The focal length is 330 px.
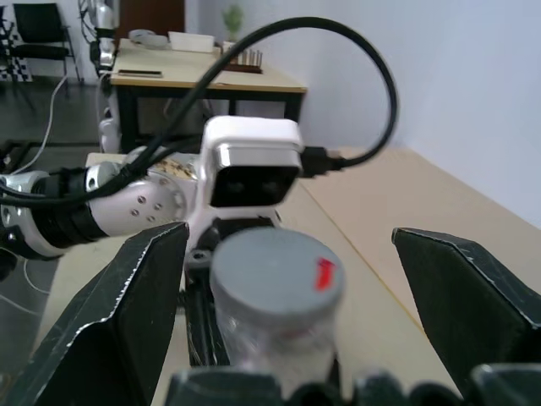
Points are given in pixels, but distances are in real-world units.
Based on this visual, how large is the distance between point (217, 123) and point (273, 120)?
2.8 centimetres

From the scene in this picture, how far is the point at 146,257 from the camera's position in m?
0.071

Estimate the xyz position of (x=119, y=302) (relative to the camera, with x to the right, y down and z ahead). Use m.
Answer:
(-0.027, 0.018, 0.060)

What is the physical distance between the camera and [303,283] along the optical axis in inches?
4.30

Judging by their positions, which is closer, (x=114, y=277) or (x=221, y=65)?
(x=114, y=277)

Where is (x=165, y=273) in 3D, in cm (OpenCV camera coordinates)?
(-2.4, 1.7, 8.1)

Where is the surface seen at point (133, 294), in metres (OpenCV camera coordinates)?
(-0.025, 0.018, 0.063)

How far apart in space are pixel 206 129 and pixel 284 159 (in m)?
0.042

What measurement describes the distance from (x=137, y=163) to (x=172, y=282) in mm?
129

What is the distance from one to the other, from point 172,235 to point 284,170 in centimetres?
8.5

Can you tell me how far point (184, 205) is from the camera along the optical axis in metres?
0.249

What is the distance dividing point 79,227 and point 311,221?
1.149 ft

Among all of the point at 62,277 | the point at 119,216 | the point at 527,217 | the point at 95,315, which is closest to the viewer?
the point at 95,315

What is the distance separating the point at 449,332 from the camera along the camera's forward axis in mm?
76

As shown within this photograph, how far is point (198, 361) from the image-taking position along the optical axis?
13.7 cm

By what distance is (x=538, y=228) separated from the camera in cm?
62.2

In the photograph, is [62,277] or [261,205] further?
[62,277]

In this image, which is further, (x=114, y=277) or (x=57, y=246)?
(x=57, y=246)

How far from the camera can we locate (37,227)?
0.811 feet

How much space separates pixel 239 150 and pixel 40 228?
0.618ft

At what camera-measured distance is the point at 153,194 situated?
23.5 cm

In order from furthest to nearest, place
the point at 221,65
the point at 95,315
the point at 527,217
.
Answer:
the point at 527,217, the point at 221,65, the point at 95,315

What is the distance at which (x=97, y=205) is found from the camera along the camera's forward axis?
0.240 m
